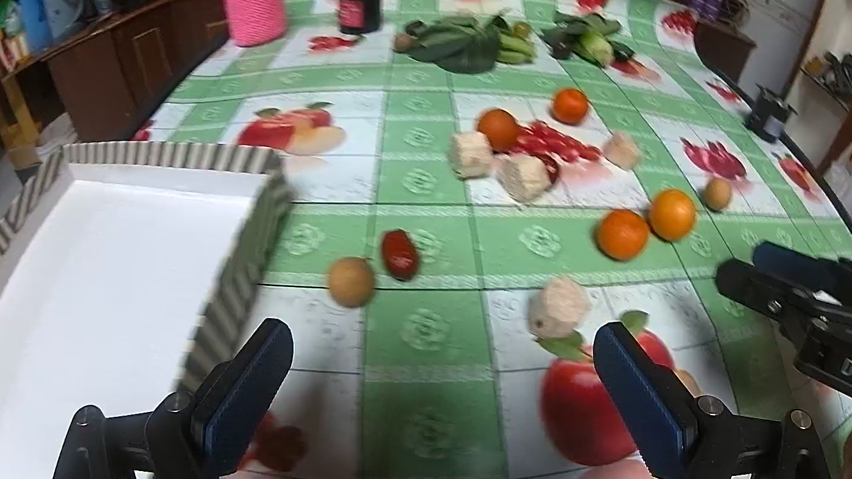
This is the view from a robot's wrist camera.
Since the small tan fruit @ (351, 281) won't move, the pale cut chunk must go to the left in the image to meet it.
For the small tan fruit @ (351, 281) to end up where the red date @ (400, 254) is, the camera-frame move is 0.8 inches to the right, 0.4 inches up and 0.7 inches forward.
